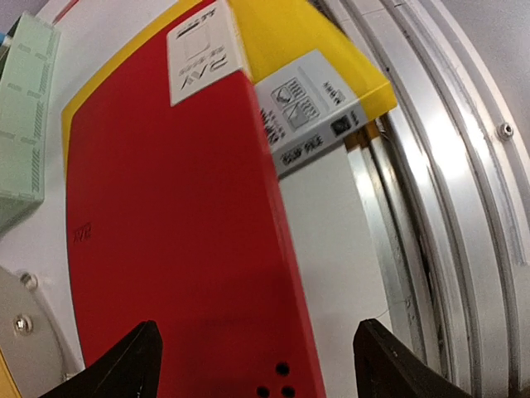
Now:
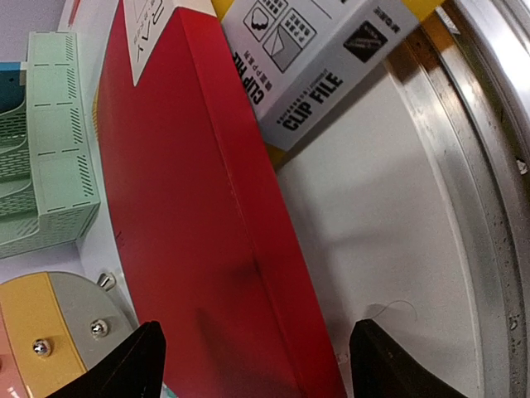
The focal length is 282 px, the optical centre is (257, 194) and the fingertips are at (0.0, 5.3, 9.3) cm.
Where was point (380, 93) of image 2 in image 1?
[336, 154]
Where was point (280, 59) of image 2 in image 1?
[294, 121]
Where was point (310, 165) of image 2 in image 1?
[285, 191]
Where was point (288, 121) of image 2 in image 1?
[286, 158]
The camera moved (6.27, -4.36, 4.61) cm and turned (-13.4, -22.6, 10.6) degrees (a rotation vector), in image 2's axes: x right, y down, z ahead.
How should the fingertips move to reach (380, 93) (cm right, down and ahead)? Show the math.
Same point in image 1: (336, 154)
Lens distortion: too large to triangulate
Estimated depth ≈ 9.0 cm
Right of the camera ≈ 4.4 cm
Down from the camera ≈ -3.6 cm
Offset = (right, down, depth) - fingertips = (4.4, -3.6, 9.0) - (0.0, 5.3, 9.3) = (4.4, -8.9, -0.3) cm
Between the fingers? no
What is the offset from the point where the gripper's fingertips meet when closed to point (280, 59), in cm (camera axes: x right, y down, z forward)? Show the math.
Same point in image 1: (294, 121)
Lens distortion: noticeable, but triangulation still works here
Corrected for the turn = (294, 121) rotated by (13.4, 22.6, -10.6) degrees = (405, 8)
Disparity in x = 405 - 280 = 125 px
Pixels from centre = 405 - 257 = 148 px
Depth = (focal length * move right - pixels from centre * move ahead) / disparity = (282 * 6.27 - 148 * 4.61) / 125 = (1768.14 - 682.28) / 125 = 1085.86 / 125 = 8.7 cm
Right of the camera ≈ 0.8 cm
Down from the camera ≈ -4.5 cm
Offset = (right, down, depth) - fingertips = (0.8, -4.5, 8.7) - (0.0, 5.3, 9.3) = (0.8, -9.8, -0.6) cm
Between the fingers? no
